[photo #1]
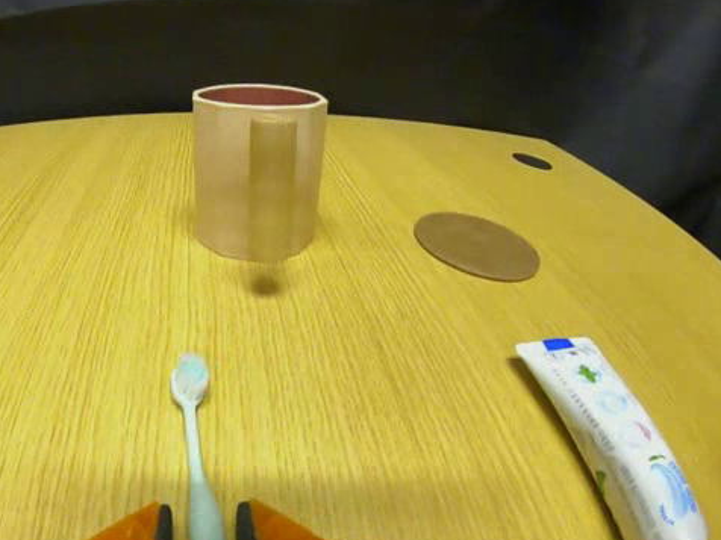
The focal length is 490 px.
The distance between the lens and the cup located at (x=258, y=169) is 218 mm.
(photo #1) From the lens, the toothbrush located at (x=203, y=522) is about 123 mm away.
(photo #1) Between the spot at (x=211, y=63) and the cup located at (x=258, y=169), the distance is 406 mm.
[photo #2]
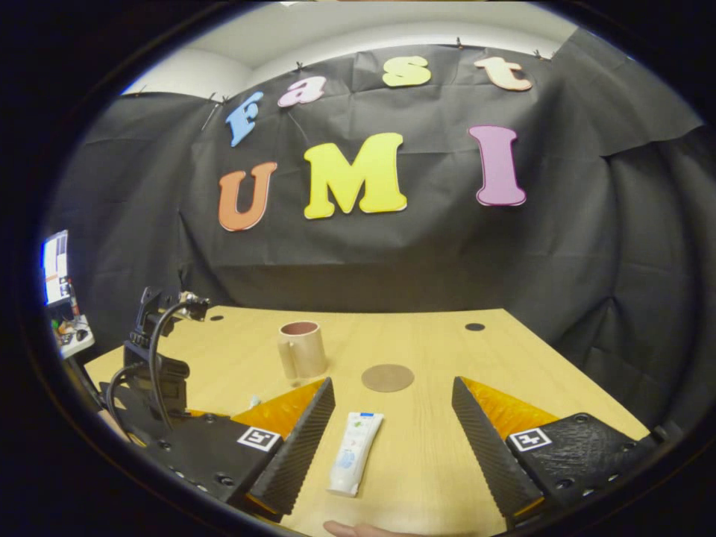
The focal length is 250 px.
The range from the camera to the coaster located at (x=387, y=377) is 377 mm.
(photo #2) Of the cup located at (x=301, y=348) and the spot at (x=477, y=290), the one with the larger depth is the spot at (x=477, y=290).
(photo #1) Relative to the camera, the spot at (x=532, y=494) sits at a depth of 165 mm.
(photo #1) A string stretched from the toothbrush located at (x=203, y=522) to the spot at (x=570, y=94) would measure 789 mm.
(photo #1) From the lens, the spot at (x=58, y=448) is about 136 mm away.
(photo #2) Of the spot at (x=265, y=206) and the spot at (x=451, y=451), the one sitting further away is the spot at (x=265, y=206).
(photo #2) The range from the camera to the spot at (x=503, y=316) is 579 mm.
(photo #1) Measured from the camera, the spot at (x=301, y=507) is 143 mm away.
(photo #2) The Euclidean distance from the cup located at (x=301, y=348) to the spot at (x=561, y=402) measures 429 mm.
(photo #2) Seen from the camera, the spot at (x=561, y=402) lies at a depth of 193 mm.
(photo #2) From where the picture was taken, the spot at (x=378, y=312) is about 775 mm away.
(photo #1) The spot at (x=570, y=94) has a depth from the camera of 675 mm.
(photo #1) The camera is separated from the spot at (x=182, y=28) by 487 mm.
